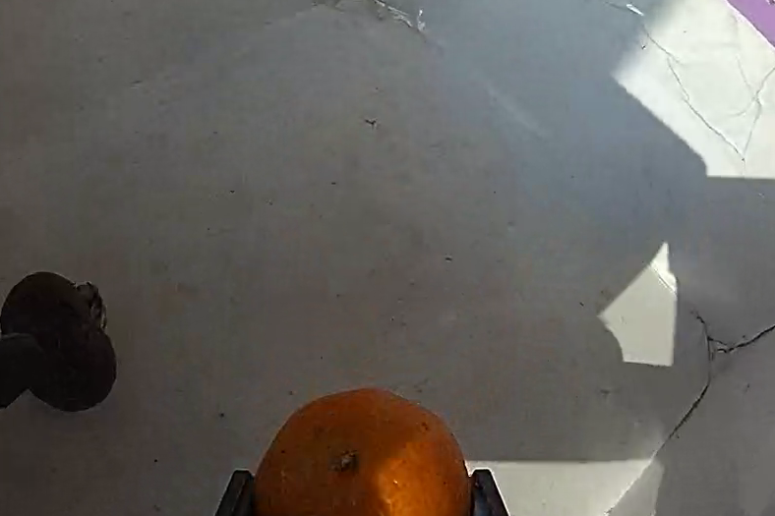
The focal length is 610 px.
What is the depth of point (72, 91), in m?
0.199
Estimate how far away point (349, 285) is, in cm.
20.2
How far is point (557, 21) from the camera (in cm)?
20.6
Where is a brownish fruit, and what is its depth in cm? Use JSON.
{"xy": [361, 484], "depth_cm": 10.1}
